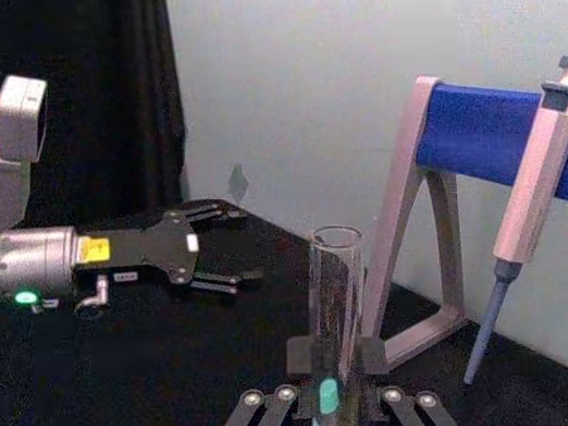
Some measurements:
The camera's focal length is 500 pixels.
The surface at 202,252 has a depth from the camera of 73.8 centimetres.
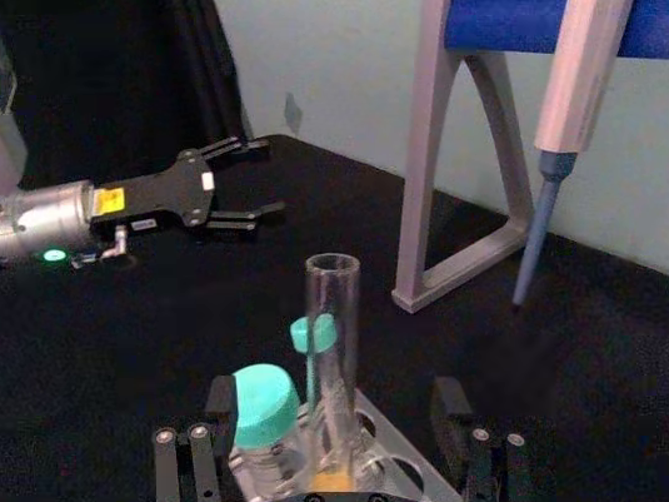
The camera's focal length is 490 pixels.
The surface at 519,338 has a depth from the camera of 37.7 centimetres.
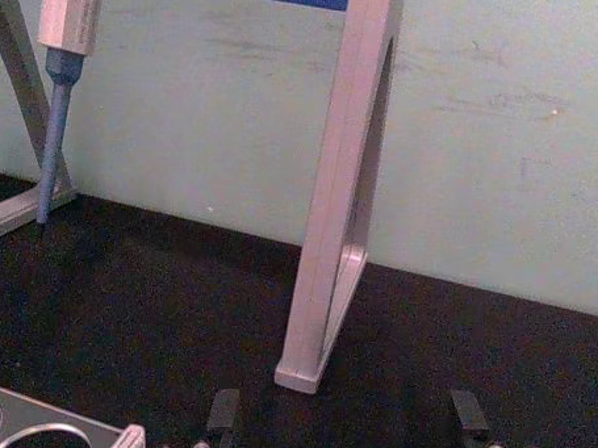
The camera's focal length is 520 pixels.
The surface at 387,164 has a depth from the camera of 41.6 centimetres.
